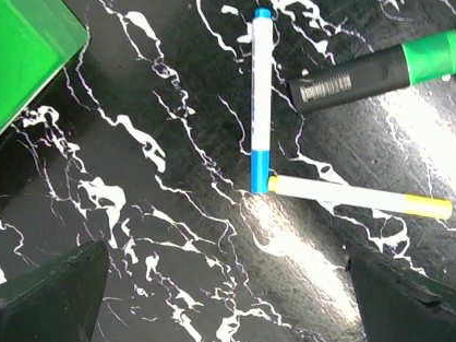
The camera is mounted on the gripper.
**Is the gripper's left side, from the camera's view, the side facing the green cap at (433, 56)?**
no

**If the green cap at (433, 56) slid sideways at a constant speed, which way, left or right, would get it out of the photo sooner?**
right

